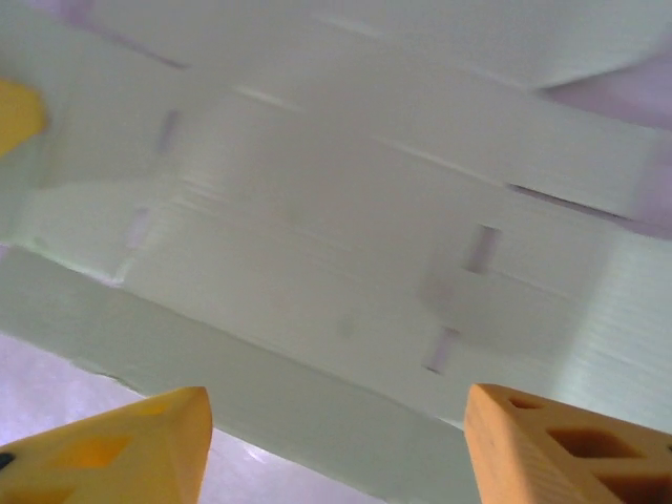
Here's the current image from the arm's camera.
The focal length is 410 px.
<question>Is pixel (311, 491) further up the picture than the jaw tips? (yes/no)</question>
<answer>No</answer>
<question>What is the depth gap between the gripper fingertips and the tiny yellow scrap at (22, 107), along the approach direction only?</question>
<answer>0.103 m</answer>
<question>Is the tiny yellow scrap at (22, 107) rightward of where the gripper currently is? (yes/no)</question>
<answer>No</answer>
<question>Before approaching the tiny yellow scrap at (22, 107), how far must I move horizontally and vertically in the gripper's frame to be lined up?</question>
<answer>Left 0.125 m; up 0.053 m</answer>
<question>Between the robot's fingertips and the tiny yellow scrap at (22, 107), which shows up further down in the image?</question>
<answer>The robot's fingertips</answer>
